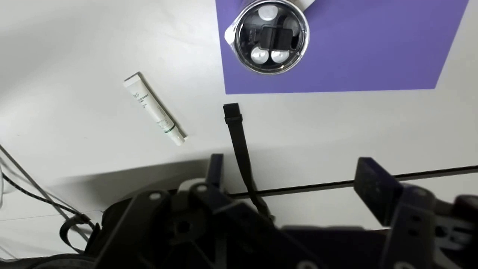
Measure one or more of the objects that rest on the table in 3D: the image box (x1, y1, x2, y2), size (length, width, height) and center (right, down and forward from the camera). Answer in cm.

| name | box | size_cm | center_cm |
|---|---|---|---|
| white tube | [123, 74, 184, 146] | [13.4, 2.6, 1.8] | [-13.9, -4.1, 47.1] |

